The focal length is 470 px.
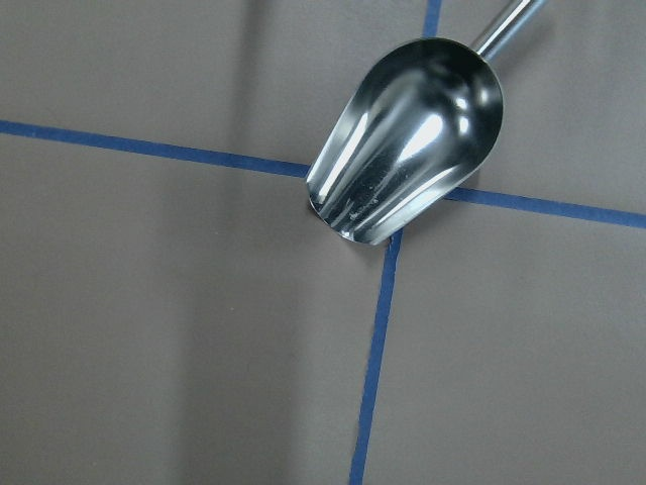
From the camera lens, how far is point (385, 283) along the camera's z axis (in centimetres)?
34.9

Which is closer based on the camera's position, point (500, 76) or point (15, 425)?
point (500, 76)

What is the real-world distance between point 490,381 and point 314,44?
283mm

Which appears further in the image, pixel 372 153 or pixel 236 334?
pixel 236 334

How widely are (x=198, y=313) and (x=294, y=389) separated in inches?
3.66

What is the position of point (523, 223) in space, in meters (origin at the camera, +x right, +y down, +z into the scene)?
(0.146, -0.013, 0.343)

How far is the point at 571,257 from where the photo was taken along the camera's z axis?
1.119ft

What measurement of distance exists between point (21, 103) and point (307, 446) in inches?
13.60

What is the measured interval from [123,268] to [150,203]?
0.054m

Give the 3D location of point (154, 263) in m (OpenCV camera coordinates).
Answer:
(-0.130, 0.017, 0.359)

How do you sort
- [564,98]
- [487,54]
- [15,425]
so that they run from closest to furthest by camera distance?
[487,54], [564,98], [15,425]

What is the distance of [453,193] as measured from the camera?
34.5cm

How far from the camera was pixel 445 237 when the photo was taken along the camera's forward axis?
347 millimetres

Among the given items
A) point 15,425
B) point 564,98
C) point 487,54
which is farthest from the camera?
point 15,425

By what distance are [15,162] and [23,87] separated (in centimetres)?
5.9

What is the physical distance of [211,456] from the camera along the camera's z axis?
357 millimetres

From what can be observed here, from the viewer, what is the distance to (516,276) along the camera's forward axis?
34.3 centimetres

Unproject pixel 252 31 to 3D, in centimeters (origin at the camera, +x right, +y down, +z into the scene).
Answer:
(-5.4, -15.8, 35.3)

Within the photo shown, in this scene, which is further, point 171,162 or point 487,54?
point 171,162

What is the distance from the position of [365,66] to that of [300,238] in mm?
138

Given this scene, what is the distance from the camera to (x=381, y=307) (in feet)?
1.147

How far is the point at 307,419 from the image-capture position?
1.159ft

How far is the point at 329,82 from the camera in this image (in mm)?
350
